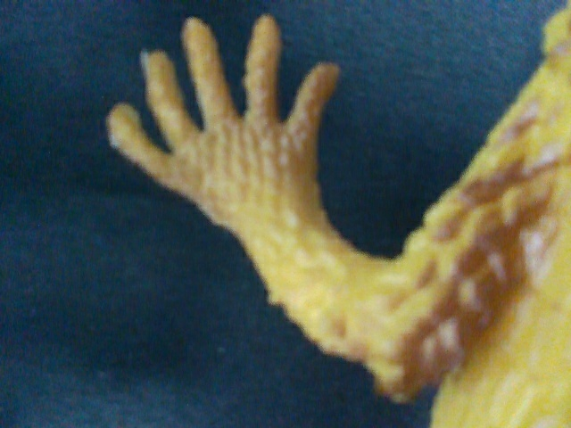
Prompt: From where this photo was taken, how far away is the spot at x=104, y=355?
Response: 99 mm.

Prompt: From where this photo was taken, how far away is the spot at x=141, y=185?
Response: 99 mm.

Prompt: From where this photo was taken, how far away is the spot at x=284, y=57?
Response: 97 mm.

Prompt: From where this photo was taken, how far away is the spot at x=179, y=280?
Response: 99 mm.

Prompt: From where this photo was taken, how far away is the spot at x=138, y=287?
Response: 99 mm.

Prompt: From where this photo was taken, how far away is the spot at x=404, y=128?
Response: 97 mm.

